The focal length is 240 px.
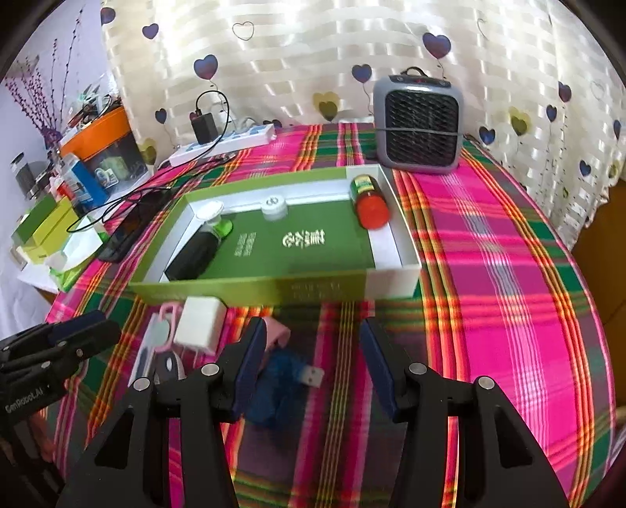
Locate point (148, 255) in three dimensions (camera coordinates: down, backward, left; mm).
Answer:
(-6, -203, 164)

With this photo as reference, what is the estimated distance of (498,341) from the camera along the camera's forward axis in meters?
0.13

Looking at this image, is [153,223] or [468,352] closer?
[468,352]

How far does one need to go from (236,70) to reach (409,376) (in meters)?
0.60

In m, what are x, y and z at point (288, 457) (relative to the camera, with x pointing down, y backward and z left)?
(0.115, -0.107, 0.013)

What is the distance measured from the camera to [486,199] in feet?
0.78

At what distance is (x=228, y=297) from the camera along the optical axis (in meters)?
0.17

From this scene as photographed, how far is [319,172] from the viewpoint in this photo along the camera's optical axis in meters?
0.25

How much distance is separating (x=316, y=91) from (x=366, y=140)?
0.600 ft

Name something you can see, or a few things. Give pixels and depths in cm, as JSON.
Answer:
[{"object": "blue USB stick", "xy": [286, 379], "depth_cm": 13.0}, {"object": "grey fan heater", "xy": [417, 123], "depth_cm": 23.4}, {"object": "red-lidded jar", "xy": [370, 197], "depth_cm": 20.7}, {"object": "green box tray", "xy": [250, 289], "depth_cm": 16.4}, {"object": "white block", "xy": [200, 324], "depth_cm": 15.7}]

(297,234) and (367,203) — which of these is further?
(297,234)

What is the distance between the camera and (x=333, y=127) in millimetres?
462

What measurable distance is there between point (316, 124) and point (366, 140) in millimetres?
168

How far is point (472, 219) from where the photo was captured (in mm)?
217

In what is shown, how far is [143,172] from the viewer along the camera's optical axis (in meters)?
0.50

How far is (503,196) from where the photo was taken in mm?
239

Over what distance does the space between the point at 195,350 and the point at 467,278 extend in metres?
0.22

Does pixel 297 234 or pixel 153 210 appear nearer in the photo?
pixel 297 234
